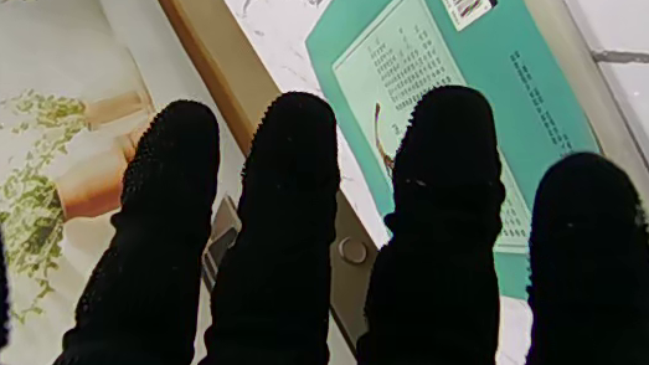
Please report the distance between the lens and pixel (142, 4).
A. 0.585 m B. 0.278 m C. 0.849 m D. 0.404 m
C
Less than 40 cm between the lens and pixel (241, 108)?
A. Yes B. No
B
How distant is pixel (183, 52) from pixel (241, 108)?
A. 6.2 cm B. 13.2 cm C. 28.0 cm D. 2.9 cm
B
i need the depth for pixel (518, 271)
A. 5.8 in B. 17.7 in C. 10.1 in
C
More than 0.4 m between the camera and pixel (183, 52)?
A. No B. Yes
B
